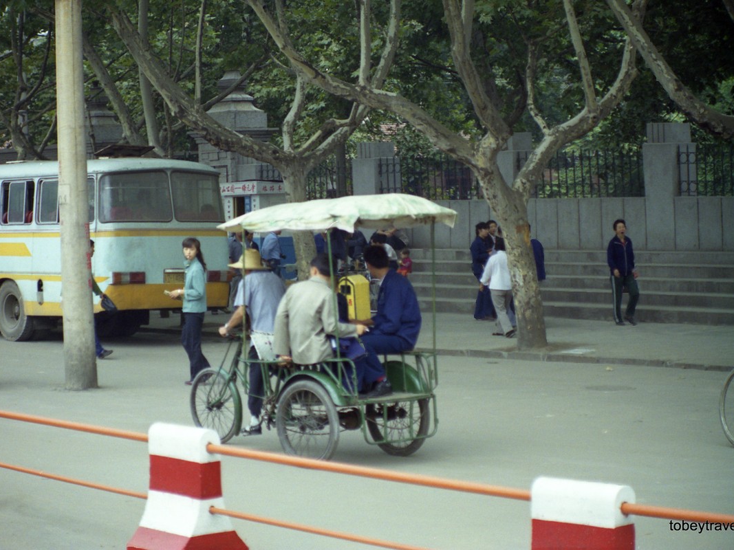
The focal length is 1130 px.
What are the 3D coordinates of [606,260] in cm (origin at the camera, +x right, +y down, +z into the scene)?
(445, -27, 2115)

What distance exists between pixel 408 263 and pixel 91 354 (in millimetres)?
9984

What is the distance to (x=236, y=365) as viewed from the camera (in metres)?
9.74

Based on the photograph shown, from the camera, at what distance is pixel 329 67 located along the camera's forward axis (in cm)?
2744

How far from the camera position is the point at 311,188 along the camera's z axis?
28407 millimetres

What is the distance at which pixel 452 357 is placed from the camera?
53.6ft

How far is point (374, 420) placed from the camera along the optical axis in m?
9.13

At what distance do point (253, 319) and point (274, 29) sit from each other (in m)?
7.28

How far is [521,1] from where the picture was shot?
66.1 feet

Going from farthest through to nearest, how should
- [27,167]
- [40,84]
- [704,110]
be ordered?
[40,84], [27,167], [704,110]

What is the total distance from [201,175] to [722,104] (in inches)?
849

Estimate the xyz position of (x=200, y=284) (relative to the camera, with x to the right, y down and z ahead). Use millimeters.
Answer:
(-1881, 105, 12798)

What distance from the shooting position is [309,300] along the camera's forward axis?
882cm

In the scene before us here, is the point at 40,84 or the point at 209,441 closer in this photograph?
the point at 209,441

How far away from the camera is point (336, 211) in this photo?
8779 millimetres

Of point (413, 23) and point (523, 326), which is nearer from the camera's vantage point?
point (523, 326)

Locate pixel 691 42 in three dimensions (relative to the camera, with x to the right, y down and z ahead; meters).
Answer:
(5.85, -4.20, 20.53)

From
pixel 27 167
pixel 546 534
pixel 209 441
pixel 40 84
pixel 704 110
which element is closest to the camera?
pixel 546 534

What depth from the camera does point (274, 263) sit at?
1038 cm

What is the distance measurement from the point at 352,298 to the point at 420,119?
6062 mm

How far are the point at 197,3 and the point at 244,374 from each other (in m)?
17.2

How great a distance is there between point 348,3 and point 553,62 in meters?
5.30
